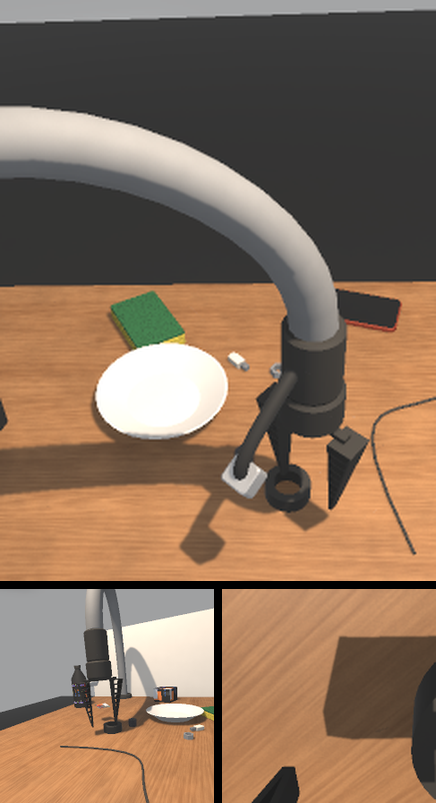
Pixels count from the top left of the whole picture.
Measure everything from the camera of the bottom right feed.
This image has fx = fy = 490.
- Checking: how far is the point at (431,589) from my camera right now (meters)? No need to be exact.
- About 0.12 meters from the camera.
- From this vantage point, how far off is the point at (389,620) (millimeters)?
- The camera is 132 millimeters from the point at (389,620).
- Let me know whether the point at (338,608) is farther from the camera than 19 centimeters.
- no
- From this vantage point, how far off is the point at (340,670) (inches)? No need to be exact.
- It's about 6 inches away.
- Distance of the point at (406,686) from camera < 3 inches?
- no
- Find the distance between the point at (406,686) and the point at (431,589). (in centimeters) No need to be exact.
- My estimate is 3 centimeters.
